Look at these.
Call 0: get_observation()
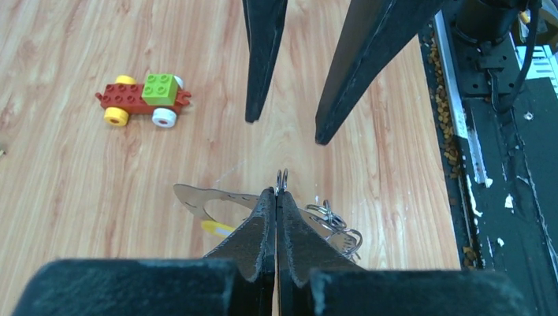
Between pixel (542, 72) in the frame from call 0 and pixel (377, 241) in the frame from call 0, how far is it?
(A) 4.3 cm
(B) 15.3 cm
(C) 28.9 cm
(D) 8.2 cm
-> (C) 28.9 cm
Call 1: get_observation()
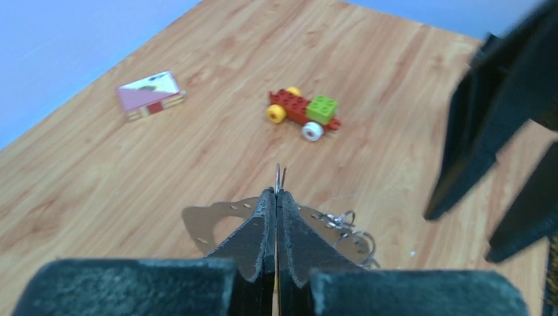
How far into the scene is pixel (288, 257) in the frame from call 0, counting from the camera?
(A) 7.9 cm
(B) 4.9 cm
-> (A) 7.9 cm
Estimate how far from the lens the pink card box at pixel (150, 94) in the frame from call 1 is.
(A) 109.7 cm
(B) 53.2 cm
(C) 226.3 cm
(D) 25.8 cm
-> (B) 53.2 cm
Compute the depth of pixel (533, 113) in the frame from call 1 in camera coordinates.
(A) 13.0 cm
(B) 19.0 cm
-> (A) 13.0 cm
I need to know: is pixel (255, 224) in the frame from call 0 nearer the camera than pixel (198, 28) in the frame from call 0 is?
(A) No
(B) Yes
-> (B) Yes
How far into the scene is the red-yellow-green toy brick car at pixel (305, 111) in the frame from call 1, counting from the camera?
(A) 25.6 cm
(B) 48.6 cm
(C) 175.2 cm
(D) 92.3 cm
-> (B) 48.6 cm
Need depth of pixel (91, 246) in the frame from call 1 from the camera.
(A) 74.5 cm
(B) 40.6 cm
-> (B) 40.6 cm
